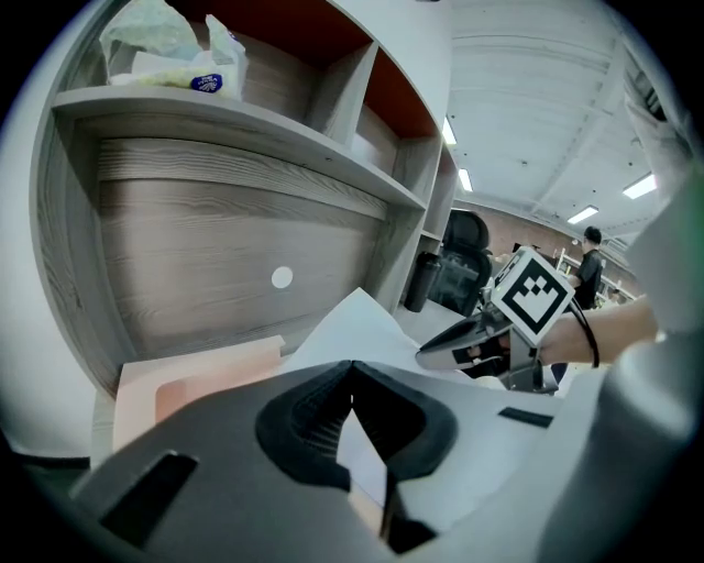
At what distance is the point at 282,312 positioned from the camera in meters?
0.364

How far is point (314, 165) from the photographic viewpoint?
23.5 cm

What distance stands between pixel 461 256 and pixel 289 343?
0.718 m

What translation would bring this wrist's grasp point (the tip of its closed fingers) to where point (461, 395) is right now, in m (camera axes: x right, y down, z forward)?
(0.038, -0.006, -0.056)

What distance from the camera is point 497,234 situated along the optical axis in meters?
3.611

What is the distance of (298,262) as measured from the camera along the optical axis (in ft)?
1.133

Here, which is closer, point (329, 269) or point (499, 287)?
point (499, 287)

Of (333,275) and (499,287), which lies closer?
(499,287)

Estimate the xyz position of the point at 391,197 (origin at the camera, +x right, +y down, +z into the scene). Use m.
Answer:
(0.094, -0.202, 0.367)

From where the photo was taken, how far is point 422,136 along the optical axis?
356 millimetres

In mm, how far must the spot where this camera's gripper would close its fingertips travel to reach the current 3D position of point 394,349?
125

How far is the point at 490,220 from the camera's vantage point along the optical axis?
3678 mm

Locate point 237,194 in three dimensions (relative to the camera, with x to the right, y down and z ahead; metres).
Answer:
(-0.174, -0.134, 0.207)

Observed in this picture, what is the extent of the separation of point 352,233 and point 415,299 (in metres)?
0.330

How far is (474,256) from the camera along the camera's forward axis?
1.947 ft

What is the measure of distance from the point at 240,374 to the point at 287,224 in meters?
0.268

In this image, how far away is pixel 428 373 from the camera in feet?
0.643

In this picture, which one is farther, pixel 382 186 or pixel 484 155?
pixel 484 155

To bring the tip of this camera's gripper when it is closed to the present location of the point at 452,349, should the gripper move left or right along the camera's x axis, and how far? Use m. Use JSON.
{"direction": "right", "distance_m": 0.105}

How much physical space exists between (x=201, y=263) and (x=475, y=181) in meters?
4.946

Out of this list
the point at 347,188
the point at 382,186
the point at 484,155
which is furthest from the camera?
the point at 484,155

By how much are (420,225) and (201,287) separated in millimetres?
502

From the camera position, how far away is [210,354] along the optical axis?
17.6 cm

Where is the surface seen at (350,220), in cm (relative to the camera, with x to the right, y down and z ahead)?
(-0.3, -15.3, 40.1)

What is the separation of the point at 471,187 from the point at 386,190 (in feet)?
13.656

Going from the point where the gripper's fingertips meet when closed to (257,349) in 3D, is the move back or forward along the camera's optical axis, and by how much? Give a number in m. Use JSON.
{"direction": "forward", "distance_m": 0.110}

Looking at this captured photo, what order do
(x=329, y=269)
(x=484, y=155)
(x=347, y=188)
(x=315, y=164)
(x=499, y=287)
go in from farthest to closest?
(x=484, y=155), (x=329, y=269), (x=347, y=188), (x=315, y=164), (x=499, y=287)
